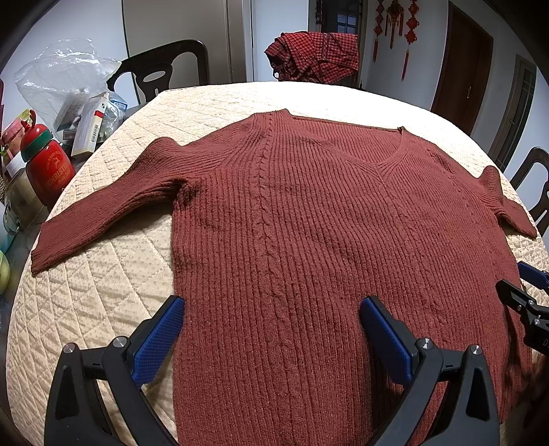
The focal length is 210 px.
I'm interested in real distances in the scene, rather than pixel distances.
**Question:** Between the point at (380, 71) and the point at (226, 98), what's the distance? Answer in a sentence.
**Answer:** The distance is about 306.3 cm.

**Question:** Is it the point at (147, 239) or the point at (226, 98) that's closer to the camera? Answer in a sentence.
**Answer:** The nearer one is the point at (147, 239).

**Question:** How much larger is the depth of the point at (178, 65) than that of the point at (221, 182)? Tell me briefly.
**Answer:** Something like 35.5 cm.

